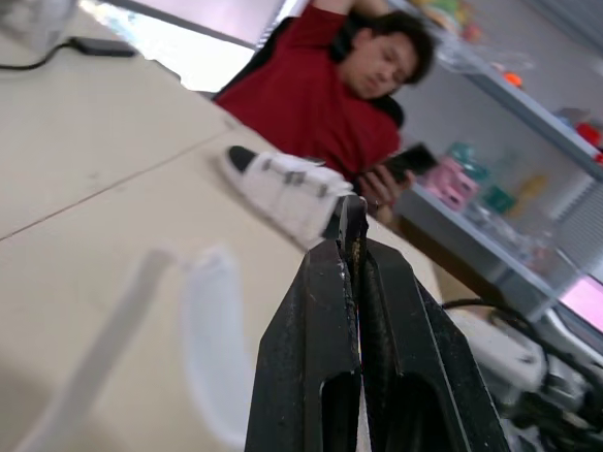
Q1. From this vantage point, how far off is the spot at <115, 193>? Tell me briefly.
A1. 32.1 centimetres or so.

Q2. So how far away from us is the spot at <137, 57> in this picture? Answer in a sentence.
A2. Its depth is about 60.9 centimetres.

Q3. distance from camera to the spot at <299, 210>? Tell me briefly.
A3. Around 43.0 centimetres.

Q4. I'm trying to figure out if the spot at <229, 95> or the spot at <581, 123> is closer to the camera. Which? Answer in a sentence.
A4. The spot at <229, 95> is closest.

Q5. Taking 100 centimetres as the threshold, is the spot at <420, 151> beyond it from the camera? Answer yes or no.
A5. no

